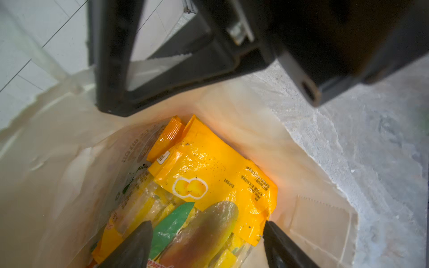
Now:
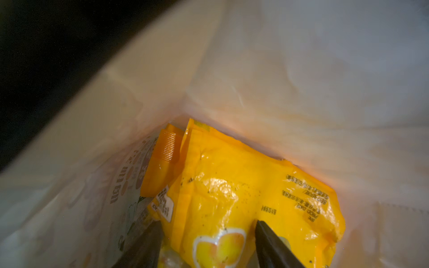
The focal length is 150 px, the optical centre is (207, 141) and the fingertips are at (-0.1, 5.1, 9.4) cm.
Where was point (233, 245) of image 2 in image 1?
[197, 186]
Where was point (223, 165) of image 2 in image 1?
[207, 144]
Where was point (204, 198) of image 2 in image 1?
[189, 157]
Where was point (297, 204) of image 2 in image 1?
[250, 187]
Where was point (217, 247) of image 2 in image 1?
[189, 184]
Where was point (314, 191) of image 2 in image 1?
[261, 181]
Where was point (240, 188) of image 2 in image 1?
[212, 160]
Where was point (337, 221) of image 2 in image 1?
[270, 202]
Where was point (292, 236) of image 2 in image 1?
[241, 206]
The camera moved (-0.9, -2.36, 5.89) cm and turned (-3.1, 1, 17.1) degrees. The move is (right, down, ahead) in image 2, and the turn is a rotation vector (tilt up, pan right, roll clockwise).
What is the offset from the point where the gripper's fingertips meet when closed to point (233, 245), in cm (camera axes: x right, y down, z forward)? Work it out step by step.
In image 1: (197, 186)
Lens distortion: small
Without the rotation = (197, 186) rotated by (3.1, -1, -17.1) degrees = (207, 179)
Disparity in y = 179 − 245 = -66 px
Pixels from centre = 179 − 141 = 38 px
Depth = (focal length × move down − pixels from centre × move ahead) ÷ disparity = (150 × (-2.36) − 38 × 5.89) ÷ (-66) = (-354 − 223.82) ÷ (-66) = -577.82 ÷ (-66) = 8.8 cm
Right of the camera ≈ 1.5 cm
Down from the camera ≈ 5.6 cm
Offset = (right, down, depth) − fingertips = (1.5, 5.6, 8.8) − (-0.1, 5.1, 9.4) = (1.6, 0.5, -0.6) cm
Between the fingers? yes
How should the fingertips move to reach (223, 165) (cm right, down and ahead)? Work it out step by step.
In image 1: (207, 144)
Lens distortion: small
Without the rotation = (207, 144) rotated by (3.1, -1, -17.1) degrees = (204, 136)
Disparity in y = 136 − 165 = -29 px
Pixels from centre = 136 − 141 = -5 px
Depth = (focal length × move down − pixels from centre × move ahead) ÷ disparity = (150 × (-2.36) − (-5) × 5.89) ÷ (-29) = (-354 − (-29.45)) ÷ (-29) = -324.55 ÷ (-29) = 11.2 cm
Right of the camera = (x − centre x) × depth ÷ focal length = (223 − 207) × 11.2 ÷ 150 = 1.2 cm
Down from the camera = (y − centre y) × depth ÷ focal length = (165 − 141) × 11.2 ÷ 150 = 1.8 cm
Offset = (right, down, depth) − fingertips = (1.2, 1.8, 11.2) − (-0.1, 5.1, 9.4) = (1.3, -3.3, 1.8) cm
Between the fingers? no
